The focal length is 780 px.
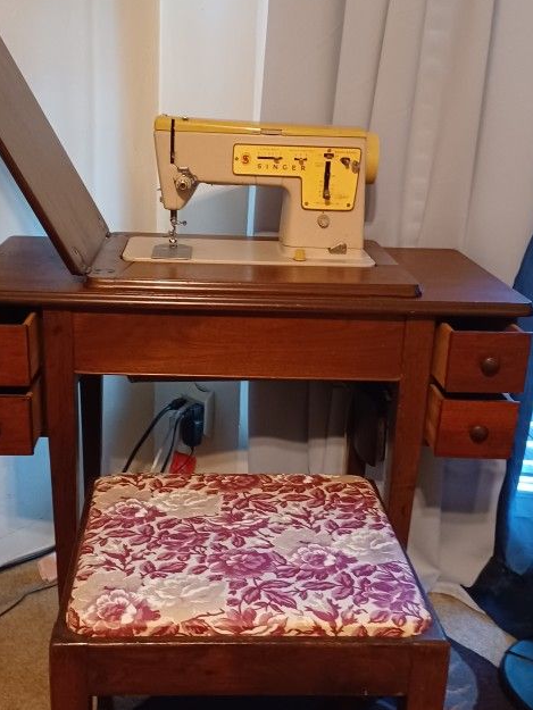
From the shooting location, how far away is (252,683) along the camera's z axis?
912 millimetres

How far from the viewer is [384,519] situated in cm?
112

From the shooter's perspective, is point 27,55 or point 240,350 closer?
point 240,350

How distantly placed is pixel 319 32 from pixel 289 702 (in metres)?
1.23

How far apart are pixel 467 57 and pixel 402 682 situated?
107 cm

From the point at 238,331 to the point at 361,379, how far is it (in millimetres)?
201

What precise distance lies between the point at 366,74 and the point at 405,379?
0.60 meters

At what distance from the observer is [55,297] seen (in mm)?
1050

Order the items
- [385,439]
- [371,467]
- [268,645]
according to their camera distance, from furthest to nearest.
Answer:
[371,467], [385,439], [268,645]

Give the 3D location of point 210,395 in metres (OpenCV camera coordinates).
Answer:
(-0.13, 0.10, 1.83)

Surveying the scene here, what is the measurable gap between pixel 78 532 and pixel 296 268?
20.2 inches

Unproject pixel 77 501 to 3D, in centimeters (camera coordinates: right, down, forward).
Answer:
(-30, 23, 120)

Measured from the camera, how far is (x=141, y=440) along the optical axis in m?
1.84

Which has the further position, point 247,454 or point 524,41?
point 247,454

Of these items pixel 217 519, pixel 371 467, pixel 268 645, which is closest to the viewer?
pixel 268 645

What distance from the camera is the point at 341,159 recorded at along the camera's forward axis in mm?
1204

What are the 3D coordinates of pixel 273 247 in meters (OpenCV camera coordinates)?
(0.01, -0.18, 1.33)

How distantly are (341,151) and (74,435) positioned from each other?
0.59 meters

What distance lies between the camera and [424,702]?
92 cm

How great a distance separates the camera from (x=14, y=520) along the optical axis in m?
1.71

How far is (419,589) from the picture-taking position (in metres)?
0.98

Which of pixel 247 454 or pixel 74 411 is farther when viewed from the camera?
pixel 247 454

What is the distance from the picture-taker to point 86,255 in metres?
1.16
